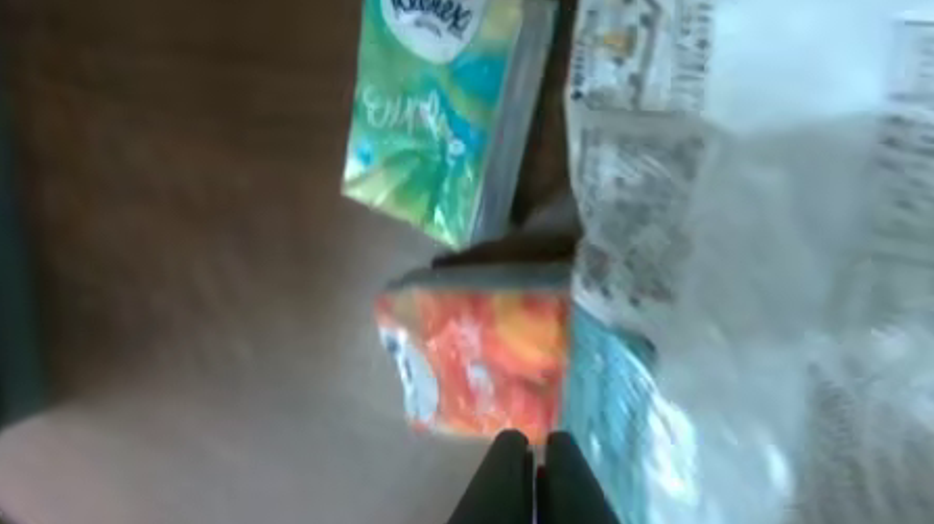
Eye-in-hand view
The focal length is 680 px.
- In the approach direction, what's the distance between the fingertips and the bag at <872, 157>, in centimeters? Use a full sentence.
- In the pointing direction, the distance still to close between the jaws and the bag at <872, 157> is 5.1 centimeters.
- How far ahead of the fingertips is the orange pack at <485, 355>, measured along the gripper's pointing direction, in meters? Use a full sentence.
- The axial distance from the jaws to the orange pack at <485, 355> is 0.093 meters.
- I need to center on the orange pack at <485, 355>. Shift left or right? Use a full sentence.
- To center on the orange pack at <485, 355>, the arm must translate left.
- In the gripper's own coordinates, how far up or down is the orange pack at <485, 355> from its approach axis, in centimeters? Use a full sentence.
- The up/down offset of the orange pack at <485, 355> from the tool axis, in the end effector's frame, is 4.9 centimeters down.
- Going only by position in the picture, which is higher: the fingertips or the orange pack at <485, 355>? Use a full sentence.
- The orange pack at <485, 355> is higher in the picture.
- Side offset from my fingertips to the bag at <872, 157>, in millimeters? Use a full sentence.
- Lining my fingers up with the bag at <872, 157> takes a sideways move of 65 millimeters right.
